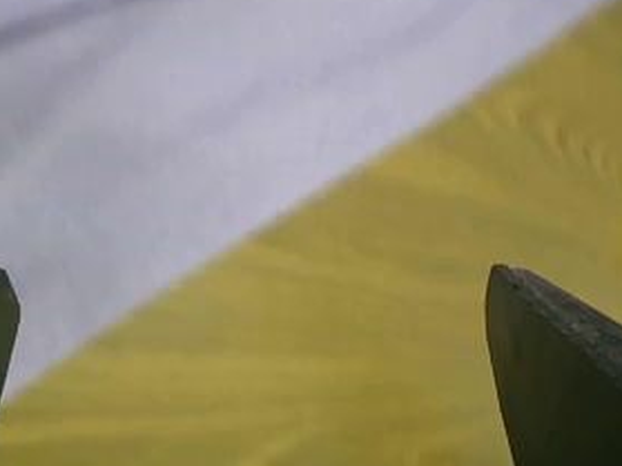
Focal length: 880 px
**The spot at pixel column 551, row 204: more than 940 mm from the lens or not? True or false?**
false

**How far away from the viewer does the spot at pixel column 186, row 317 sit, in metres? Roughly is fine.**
0.29 m

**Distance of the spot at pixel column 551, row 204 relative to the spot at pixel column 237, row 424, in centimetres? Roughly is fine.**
18 cm

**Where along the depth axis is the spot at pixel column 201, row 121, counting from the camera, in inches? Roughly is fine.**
10 in

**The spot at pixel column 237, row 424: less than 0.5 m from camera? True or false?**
true

